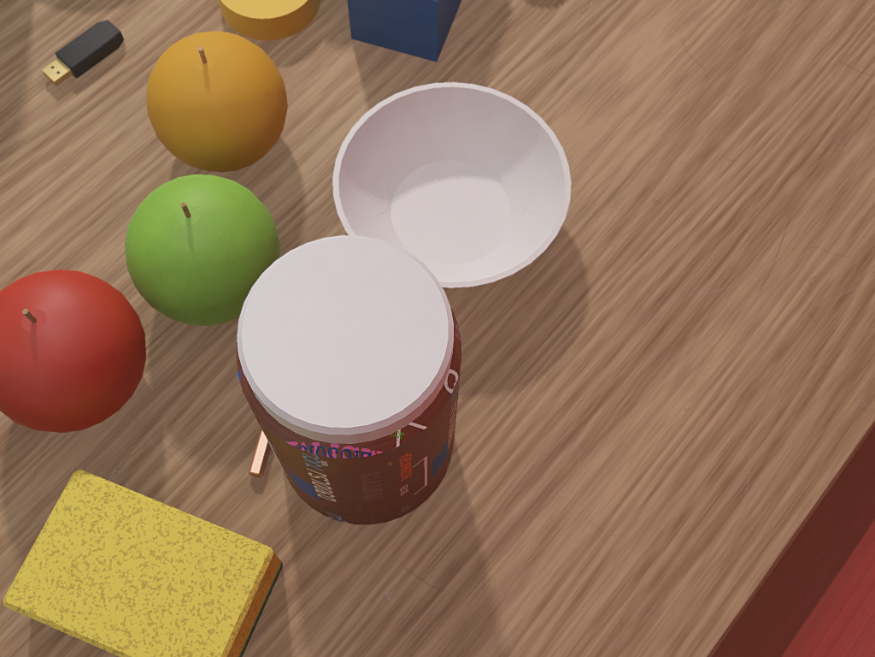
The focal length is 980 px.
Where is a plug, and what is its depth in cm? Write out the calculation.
Pixel: (84, 52)
Edge pixels: (48, 78), (117, 28)
Size in pixels = √((117 - 48)² + (78 - 28)²) = 85 px
Physical size ≈ 4.9 cm
Distance = focal length · physical size / size in pixels = 980 · 4.9 / 85 = 56.5 cm
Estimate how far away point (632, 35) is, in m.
0.587
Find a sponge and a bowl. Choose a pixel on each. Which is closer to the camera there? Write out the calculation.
Sponge: at (143, 576), depth ≈ 42.5 cm
Bowl: at (455, 180), depth ≈ 54.1 cm
Depths: 42.5 < 54.1
Answer: sponge
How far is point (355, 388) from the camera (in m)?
0.346
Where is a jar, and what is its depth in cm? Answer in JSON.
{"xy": [353, 375], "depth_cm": 34.8}
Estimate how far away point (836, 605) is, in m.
0.453
